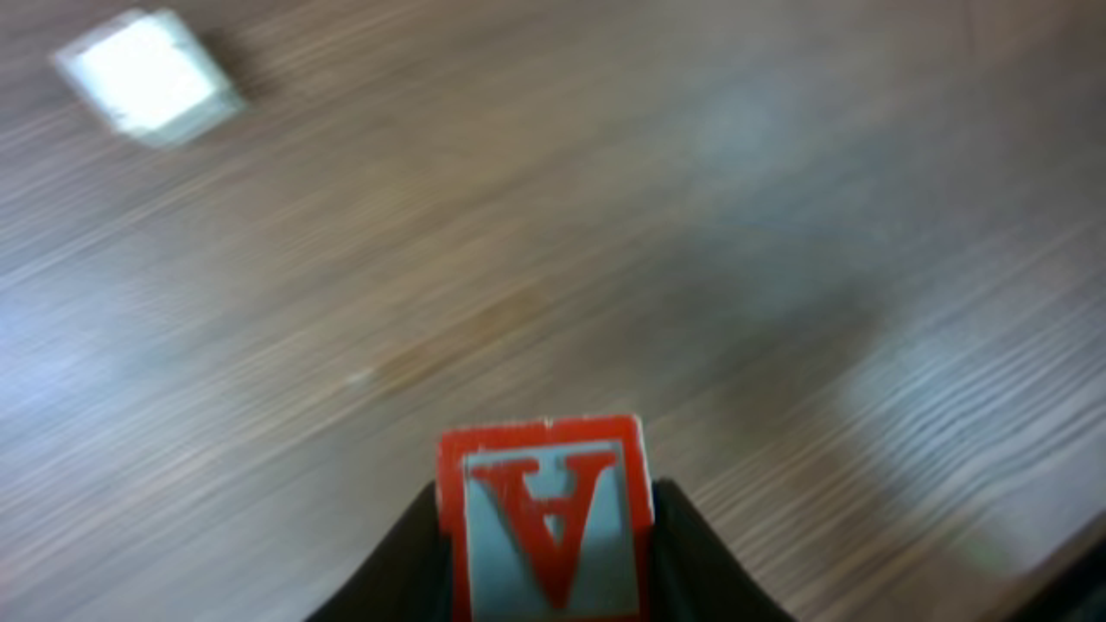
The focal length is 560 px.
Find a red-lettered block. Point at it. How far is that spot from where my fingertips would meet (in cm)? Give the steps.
Where the fingertips would meet: at (549, 511), depth ≈ 9.5 cm
Red-lettered block: at (543, 481), depth ≈ 7.7 cm
Forward = object depth - fingertip depth = 7.7 - 9.5 = -1.8 cm
Right of the fingertips ≈ -0.1 cm
Down from the fingertips ≈ -1.0 cm
Distance = sqrt(forward^2 + right^2 + down^2) = sqrt((-1.8)^2 + (-0.1)^2 + (-1.0)^2) = 2.1 cm
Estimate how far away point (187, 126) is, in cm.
20.3
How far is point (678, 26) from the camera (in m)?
0.264
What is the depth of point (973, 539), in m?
0.362
